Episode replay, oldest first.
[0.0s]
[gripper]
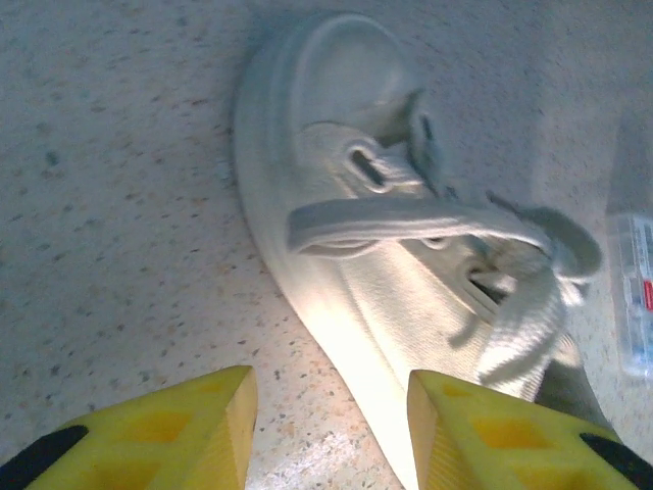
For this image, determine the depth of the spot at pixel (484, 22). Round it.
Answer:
11 in.
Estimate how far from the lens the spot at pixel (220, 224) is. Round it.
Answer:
7 in.
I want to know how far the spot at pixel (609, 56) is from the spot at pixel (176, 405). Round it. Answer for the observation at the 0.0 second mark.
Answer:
18 in.
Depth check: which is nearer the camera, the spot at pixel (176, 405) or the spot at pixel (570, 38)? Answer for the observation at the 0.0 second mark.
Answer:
The spot at pixel (176, 405).
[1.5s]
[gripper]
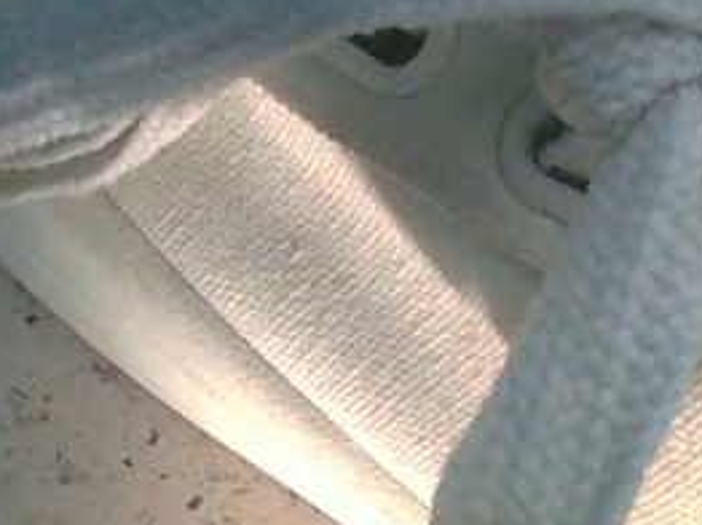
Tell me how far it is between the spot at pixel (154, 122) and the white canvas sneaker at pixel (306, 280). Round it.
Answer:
1 in.
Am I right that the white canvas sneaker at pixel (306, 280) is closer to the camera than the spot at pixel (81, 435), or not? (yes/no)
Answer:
Yes.
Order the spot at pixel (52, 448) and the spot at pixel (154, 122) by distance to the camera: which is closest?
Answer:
The spot at pixel (154, 122).
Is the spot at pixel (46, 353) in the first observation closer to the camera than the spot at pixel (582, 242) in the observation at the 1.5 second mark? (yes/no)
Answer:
No.
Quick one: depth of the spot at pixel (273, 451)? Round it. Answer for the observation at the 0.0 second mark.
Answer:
7 in.
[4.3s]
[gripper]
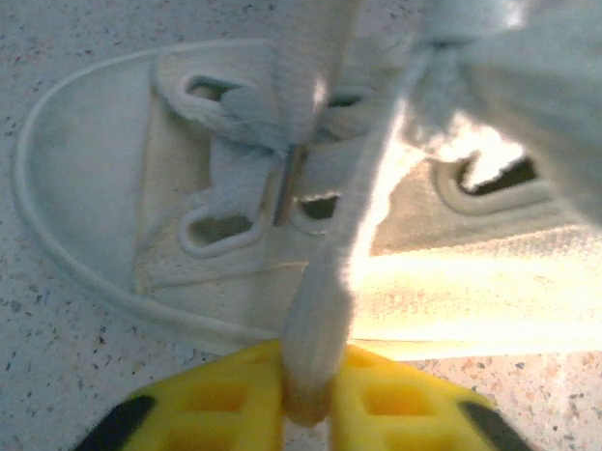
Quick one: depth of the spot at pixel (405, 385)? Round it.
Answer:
3 in.
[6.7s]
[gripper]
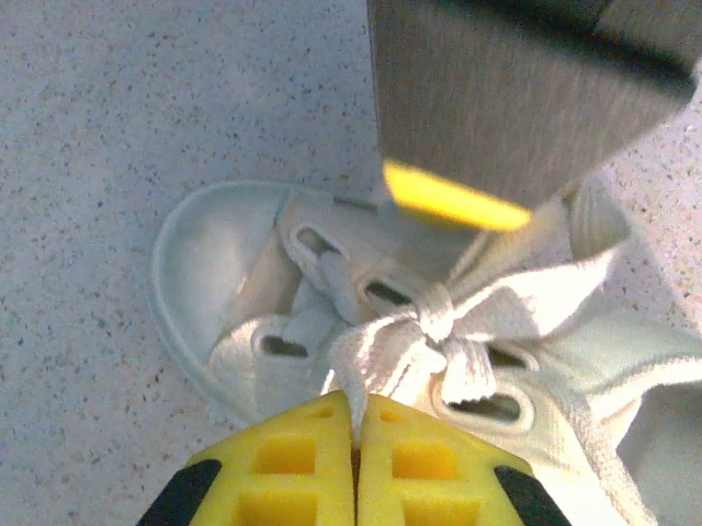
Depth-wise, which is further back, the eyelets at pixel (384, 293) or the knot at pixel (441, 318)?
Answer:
The eyelets.
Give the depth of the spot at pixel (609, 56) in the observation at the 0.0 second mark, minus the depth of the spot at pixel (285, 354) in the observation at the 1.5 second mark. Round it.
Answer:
10 in.
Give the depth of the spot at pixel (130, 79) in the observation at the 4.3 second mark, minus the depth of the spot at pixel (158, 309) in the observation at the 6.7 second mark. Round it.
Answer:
-2 in.
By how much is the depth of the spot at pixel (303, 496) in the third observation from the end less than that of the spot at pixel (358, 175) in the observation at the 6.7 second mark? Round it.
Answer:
2 in.
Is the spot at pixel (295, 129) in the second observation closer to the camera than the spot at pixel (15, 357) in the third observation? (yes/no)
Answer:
Yes.
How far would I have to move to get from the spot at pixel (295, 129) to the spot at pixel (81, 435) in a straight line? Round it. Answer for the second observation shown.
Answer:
3 in.
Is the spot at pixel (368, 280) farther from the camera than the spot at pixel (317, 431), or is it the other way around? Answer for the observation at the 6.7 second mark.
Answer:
The spot at pixel (368, 280).
